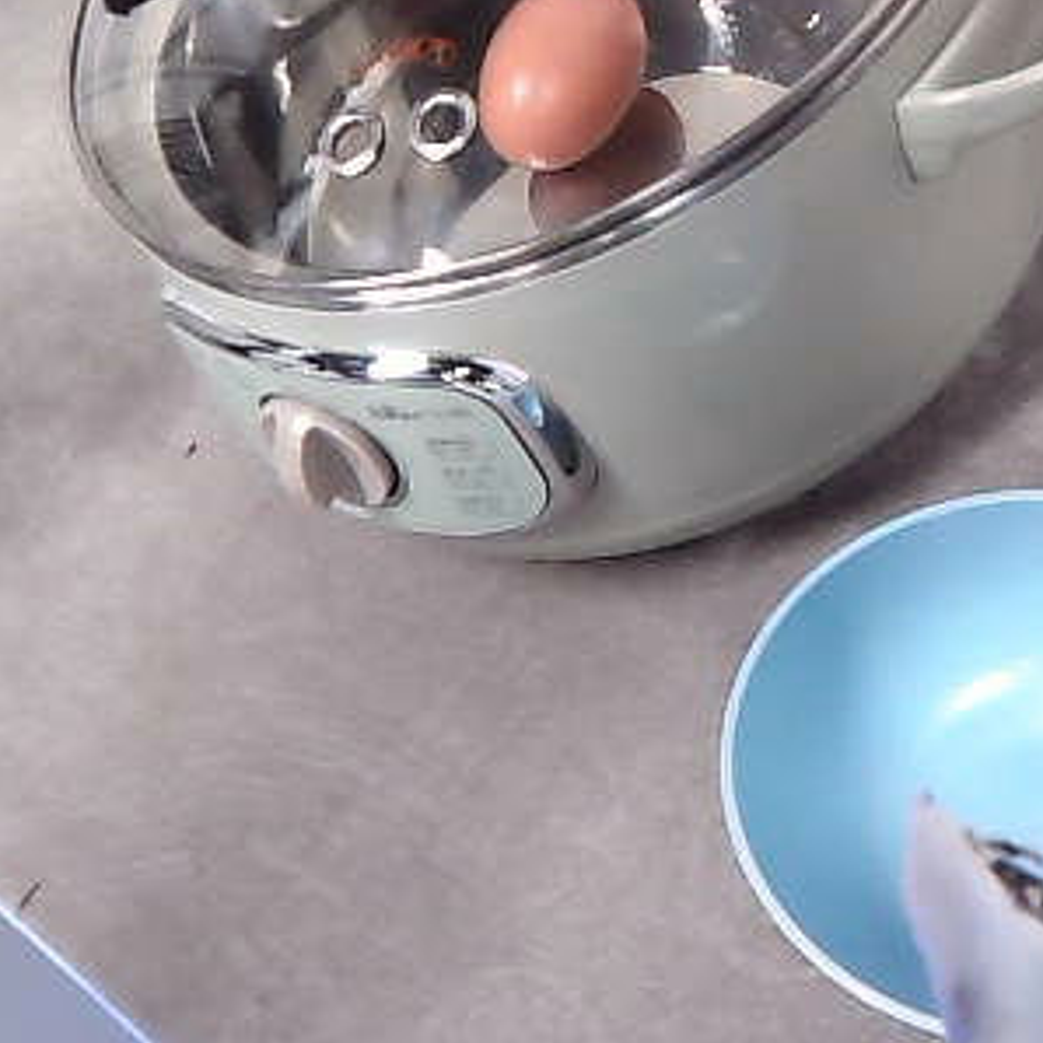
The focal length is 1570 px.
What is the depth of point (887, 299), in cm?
36.4
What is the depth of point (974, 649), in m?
0.369
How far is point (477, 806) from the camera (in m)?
0.426
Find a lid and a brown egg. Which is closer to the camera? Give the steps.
Lid: at (281, 124), depth ≈ 47.3 cm
Brown egg: at (561, 64), depth ≈ 42.2 cm
Comparison: 42.2 < 47.3
Closer: brown egg
